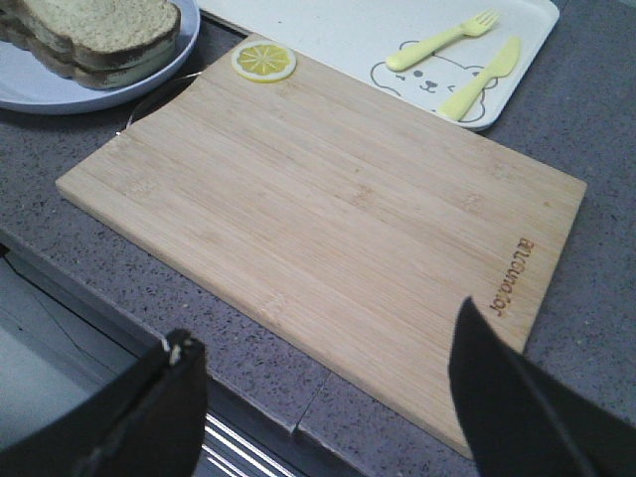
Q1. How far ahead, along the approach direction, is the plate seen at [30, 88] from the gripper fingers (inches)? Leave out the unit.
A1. 13.6

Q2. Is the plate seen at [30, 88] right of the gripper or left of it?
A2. left

